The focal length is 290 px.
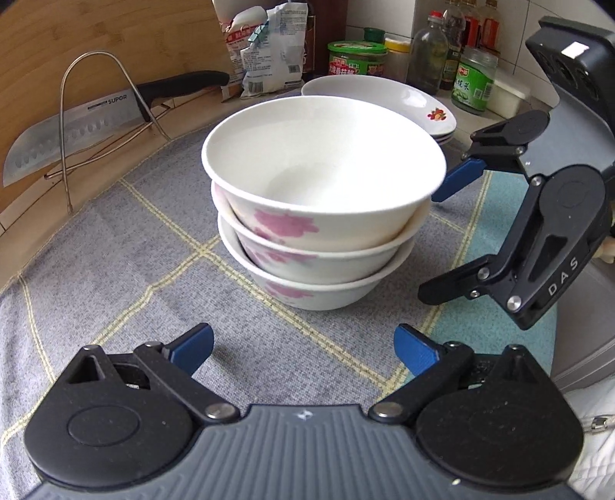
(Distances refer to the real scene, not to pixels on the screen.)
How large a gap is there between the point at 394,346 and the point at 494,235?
157 mm

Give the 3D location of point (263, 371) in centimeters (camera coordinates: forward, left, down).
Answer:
(14.7, 2.3, 6.2)

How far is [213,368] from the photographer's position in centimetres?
14.6

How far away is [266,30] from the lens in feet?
1.07

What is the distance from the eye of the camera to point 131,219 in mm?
219

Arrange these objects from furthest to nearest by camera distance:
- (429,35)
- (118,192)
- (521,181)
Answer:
(429,35)
(521,181)
(118,192)

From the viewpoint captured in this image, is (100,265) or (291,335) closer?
(291,335)

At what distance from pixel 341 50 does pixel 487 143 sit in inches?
12.23

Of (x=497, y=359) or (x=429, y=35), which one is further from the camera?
(x=429, y=35)

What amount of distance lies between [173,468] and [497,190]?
34.2 centimetres

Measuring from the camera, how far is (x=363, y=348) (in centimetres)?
15.7

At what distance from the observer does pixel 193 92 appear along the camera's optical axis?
0.28m

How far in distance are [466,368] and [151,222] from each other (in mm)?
239

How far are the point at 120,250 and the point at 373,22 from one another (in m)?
0.59

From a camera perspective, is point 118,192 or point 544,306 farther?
point 118,192

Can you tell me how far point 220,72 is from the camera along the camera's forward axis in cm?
29.9

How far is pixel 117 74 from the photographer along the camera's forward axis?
21.3 cm

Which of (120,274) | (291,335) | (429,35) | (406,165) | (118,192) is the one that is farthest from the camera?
(429,35)

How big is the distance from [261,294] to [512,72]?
96.1cm

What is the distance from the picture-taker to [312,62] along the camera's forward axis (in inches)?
16.58

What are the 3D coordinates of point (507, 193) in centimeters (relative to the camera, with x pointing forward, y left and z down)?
(25.7, -22.7, -7.2)

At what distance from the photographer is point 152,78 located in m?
0.25

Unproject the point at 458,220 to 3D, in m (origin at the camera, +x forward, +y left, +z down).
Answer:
(0.225, -0.134, -0.033)
